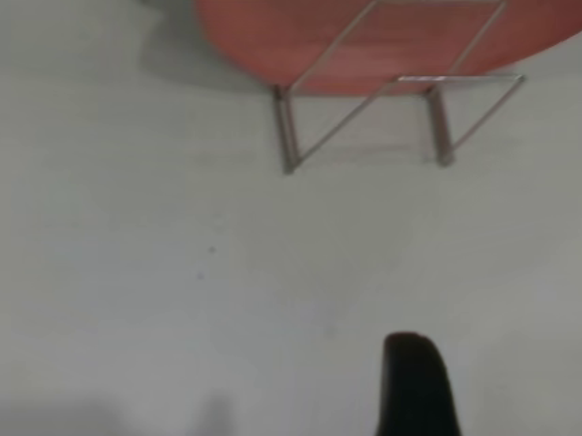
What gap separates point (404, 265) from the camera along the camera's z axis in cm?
40.3

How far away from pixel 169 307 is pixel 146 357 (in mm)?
24

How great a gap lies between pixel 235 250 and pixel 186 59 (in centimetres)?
9.6

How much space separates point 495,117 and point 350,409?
0.168m

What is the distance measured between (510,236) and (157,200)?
176 millimetres

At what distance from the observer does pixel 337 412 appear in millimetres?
372

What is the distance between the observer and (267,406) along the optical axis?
1.187 ft

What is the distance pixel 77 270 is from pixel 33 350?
0.038m

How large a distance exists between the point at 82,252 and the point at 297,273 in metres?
0.098

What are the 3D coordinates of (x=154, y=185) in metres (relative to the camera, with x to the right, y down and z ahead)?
(-0.062, -0.015, 0.381)

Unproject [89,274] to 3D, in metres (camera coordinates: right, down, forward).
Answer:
(-0.087, 0.024, 0.361)

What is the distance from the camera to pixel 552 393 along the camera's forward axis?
40.3 centimetres

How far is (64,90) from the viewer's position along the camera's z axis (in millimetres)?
382

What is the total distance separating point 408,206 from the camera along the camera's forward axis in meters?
0.410

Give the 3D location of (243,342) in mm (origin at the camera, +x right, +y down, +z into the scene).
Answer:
(-21, 55, 370)

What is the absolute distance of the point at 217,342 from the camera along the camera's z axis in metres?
0.366

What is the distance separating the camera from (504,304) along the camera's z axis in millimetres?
411

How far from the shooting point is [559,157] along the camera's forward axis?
17.19 inches
